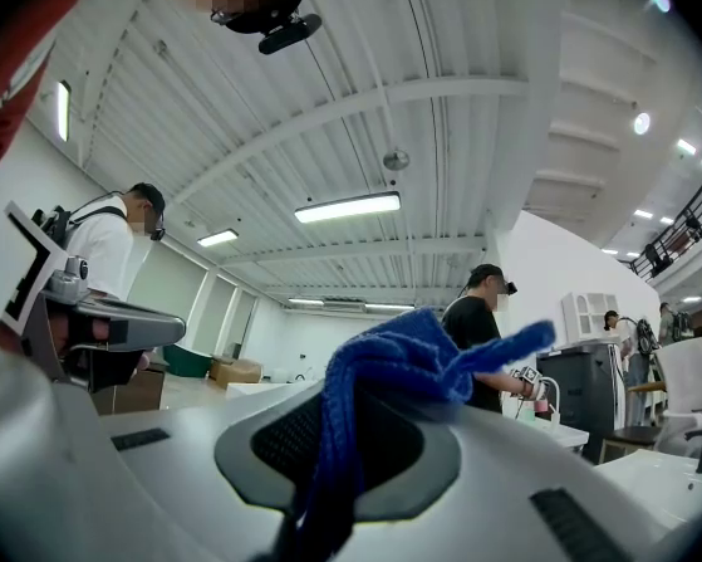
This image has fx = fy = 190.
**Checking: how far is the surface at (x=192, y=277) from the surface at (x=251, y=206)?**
3.05 m.

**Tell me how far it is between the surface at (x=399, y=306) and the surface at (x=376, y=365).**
4.52 m.

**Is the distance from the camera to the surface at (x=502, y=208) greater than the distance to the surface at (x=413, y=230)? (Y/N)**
N.

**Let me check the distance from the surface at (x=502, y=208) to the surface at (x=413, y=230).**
1.16 m.

